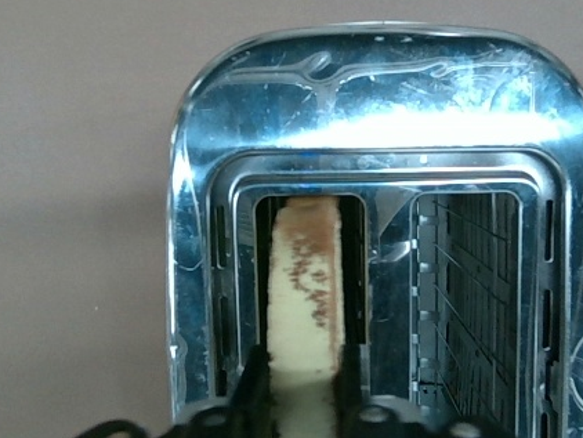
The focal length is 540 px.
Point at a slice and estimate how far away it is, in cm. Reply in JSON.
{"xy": [303, 290], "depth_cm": 15.7}
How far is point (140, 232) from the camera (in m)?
0.356
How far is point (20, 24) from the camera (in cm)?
34.3
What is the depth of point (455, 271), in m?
0.271
